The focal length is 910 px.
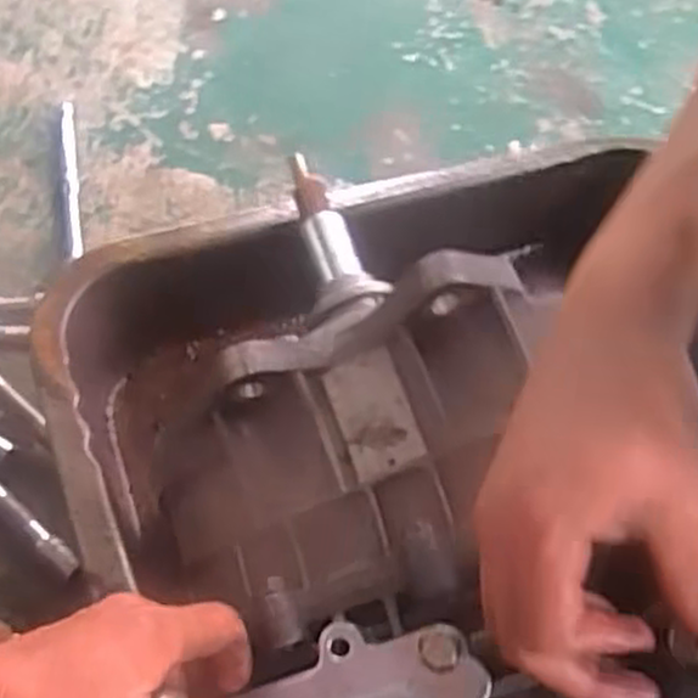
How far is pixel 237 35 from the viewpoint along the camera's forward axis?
80.0 centimetres

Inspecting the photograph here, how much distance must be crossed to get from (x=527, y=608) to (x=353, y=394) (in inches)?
6.36

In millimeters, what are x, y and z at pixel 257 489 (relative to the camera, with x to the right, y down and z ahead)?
(-44, 68, 430)

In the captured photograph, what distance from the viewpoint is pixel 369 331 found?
0.448 metres

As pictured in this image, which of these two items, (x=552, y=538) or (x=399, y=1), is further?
(x=399, y=1)

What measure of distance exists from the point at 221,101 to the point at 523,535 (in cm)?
54.8

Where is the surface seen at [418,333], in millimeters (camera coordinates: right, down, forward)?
(31, -5, 434)

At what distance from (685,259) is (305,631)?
209mm

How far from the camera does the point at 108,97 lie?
0.744 meters

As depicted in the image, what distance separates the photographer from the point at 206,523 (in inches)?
17.03

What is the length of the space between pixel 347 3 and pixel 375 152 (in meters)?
0.160

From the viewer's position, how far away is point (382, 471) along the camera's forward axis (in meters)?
0.421

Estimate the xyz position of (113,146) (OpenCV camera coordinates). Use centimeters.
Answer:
(-18.4, -15.4, 72.3)

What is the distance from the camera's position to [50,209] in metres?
0.677

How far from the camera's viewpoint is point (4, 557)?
53.6cm

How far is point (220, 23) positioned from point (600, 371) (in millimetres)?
599

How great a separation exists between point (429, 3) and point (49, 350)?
0.487 m

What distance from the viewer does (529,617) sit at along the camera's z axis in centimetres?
29.9

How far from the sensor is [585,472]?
0.949 ft
